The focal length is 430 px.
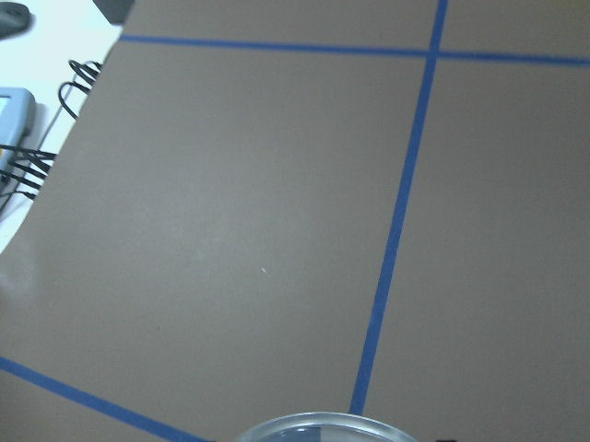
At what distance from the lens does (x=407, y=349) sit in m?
0.33

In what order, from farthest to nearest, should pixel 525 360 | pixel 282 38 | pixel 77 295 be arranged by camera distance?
1. pixel 282 38
2. pixel 77 295
3. pixel 525 360

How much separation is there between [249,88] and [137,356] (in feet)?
0.97

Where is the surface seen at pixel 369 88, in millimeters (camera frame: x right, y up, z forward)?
(75, 136, 434)

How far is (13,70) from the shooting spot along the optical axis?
74.7cm

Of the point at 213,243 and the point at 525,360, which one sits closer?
the point at 525,360

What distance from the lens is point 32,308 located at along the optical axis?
42.3 cm

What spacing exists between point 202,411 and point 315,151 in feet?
0.83

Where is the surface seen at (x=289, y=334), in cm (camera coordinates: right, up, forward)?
(-0.4, -9.2, 35.3)

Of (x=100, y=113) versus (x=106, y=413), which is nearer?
(x=106, y=413)

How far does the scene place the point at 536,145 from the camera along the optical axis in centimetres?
36.8

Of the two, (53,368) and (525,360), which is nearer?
(525,360)

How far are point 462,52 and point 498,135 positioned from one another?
102 mm

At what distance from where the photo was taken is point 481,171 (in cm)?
37.1

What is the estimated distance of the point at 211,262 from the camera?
397 millimetres

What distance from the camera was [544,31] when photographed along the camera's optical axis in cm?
41.0

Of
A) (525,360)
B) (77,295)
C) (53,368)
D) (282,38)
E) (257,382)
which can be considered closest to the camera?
(525,360)

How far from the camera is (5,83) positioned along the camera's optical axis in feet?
2.42

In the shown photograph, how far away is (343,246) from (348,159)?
8.8cm

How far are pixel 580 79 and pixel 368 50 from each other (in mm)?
200

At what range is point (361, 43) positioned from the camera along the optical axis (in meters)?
0.46

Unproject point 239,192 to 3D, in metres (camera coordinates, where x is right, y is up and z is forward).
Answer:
(-0.055, 0.030, 0.421)

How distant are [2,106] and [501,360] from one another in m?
0.77
